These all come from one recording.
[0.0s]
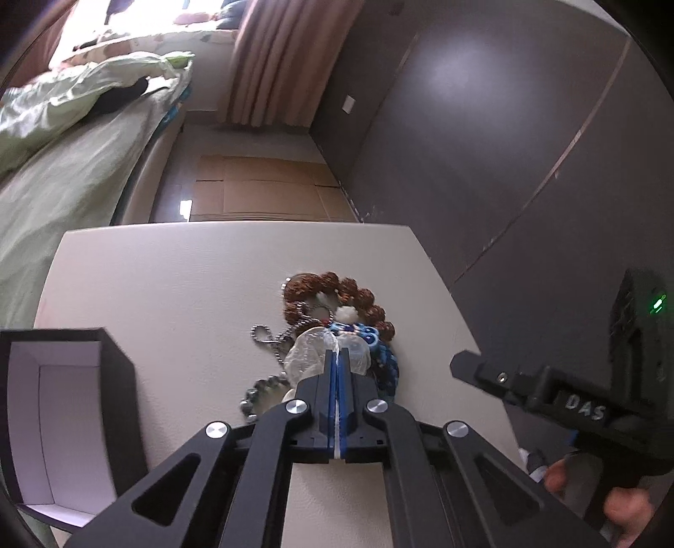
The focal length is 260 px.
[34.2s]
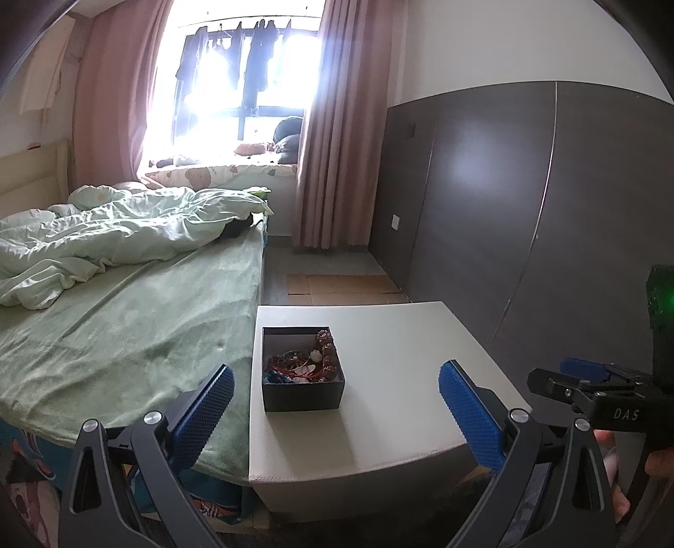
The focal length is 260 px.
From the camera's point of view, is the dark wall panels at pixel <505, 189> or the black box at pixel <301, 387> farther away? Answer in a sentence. Of the black box at pixel <301, 387> and the dark wall panels at pixel <505, 189>, the more distant from the viewpoint is the dark wall panels.
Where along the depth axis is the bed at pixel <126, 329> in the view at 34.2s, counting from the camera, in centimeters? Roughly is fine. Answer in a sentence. Judging by eye, the bed at pixel <126, 329> in the view at 34.2s is 38 cm from the camera.
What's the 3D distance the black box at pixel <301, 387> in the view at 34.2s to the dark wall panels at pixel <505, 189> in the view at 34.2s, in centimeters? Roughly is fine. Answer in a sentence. From the black box at pixel <301, 387> in the view at 34.2s to the dark wall panels at pixel <505, 189> in the view at 34.2s it is 91 cm.
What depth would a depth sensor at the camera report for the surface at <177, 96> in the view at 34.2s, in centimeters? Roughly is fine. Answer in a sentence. The scene depth at the surface at <177, 96> in the view at 34.2s is 164 cm.
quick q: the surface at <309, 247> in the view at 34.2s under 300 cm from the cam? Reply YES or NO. YES
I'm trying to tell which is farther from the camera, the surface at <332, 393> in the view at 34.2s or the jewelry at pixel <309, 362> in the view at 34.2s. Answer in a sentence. Looking at the surface at <332, 393> in the view at 34.2s and the jewelry at pixel <309, 362> in the view at 34.2s, the one further back is the jewelry at pixel <309, 362> in the view at 34.2s.
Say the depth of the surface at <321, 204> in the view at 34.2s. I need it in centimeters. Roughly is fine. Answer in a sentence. Looking through the camera, the surface at <321, 204> in the view at 34.2s is about 178 cm away.
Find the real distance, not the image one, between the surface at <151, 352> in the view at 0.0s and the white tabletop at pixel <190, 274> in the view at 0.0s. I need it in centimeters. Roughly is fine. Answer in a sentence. The surface at <151, 352> in the view at 0.0s and the white tabletop at pixel <190, 274> in the view at 0.0s are 8 cm apart.
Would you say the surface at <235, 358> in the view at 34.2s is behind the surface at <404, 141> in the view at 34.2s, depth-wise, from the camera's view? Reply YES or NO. NO
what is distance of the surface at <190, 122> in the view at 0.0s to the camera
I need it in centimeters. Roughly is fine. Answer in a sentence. Judging by eye, the surface at <190, 122> in the view at 0.0s is 116 cm from the camera.
